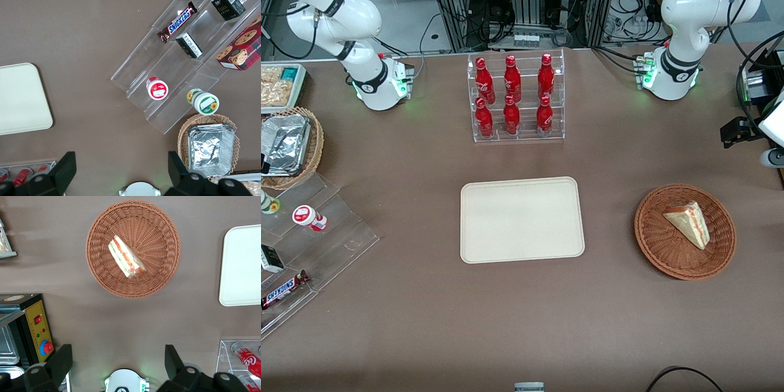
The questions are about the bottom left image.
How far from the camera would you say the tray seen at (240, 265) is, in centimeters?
52.7 centimeters
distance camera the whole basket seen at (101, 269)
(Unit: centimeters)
54.0 centimeters
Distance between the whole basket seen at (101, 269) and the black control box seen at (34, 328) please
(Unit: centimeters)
32.8 centimeters
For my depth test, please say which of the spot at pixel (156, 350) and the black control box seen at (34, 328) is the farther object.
the spot at pixel (156, 350)
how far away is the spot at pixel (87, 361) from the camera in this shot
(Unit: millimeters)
713 millimeters
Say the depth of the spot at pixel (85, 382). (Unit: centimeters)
75.5 centimeters
